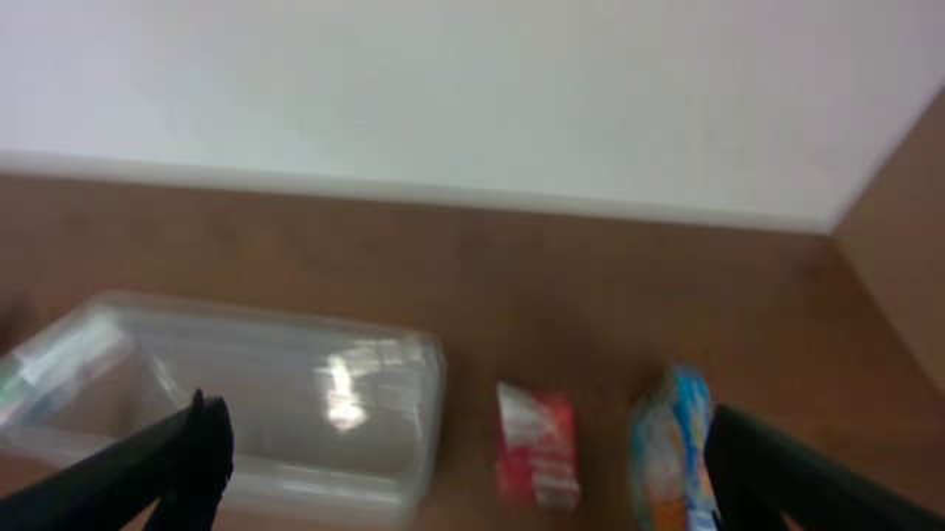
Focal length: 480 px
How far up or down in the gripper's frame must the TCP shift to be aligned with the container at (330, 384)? down by 9.6 inches
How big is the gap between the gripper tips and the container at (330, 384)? 16.8 inches
